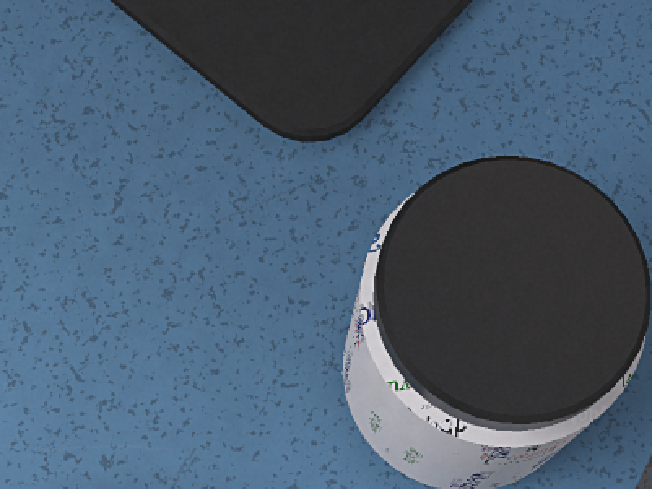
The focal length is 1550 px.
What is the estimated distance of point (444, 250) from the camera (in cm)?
42.8

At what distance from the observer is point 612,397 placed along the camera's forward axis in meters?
0.437

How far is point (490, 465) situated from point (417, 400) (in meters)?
0.047

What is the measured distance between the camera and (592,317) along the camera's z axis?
0.424 metres

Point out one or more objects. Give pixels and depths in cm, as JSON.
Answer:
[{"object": "jar", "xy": [495, 322], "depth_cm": 42.3}]

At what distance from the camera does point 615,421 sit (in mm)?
537

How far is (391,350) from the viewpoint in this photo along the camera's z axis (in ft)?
1.396

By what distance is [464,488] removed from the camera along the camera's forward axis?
0.514m

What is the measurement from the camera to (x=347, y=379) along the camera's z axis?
1.688 ft

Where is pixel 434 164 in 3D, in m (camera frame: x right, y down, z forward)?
(0.040, -0.029, 0.561)

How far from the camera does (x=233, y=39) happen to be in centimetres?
56.1

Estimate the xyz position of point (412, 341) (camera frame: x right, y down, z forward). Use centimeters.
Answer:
(2.3, 2.6, 42.0)
